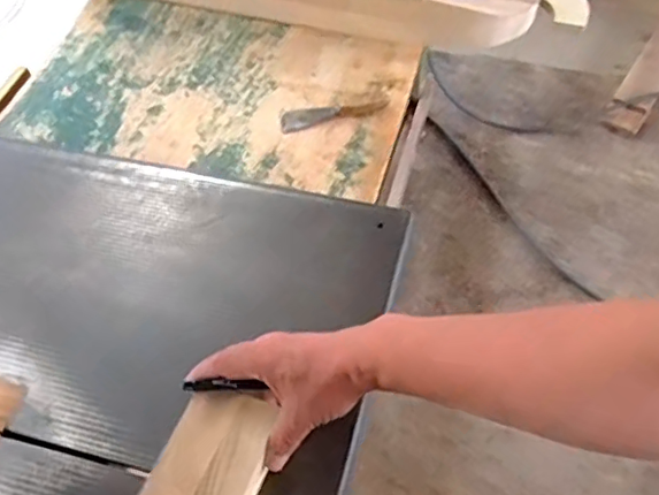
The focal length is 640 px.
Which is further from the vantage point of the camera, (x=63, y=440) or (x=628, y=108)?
(x=628, y=108)

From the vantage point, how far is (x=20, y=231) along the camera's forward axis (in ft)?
2.270

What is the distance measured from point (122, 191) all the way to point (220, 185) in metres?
0.113

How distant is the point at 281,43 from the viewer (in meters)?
1.074

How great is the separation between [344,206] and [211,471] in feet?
1.025

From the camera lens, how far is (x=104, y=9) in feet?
3.806

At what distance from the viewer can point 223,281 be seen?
0.676m

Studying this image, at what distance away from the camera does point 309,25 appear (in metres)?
1.090

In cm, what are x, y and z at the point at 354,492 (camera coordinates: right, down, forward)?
(5.3, 51.6, 135.2)

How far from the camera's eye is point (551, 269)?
1723 millimetres

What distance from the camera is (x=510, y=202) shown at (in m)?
1.864

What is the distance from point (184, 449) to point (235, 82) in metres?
0.663

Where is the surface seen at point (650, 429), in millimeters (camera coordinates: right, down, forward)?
(177, 101, 355)

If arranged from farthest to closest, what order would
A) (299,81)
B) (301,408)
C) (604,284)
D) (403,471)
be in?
(604,284)
(403,471)
(299,81)
(301,408)

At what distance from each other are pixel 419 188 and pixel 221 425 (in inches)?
57.18

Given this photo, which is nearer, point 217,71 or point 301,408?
point 301,408

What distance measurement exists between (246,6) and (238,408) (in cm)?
81.5

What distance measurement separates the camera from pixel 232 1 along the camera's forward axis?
1120 mm

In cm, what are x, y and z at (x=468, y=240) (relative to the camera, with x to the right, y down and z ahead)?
(38.5, -2.1, 177.3)

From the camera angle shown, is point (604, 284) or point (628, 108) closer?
point (604, 284)

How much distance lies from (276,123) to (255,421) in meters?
0.536

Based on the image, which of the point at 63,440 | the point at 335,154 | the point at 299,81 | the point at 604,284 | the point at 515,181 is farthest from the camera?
the point at 515,181

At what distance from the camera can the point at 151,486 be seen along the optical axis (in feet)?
1.619
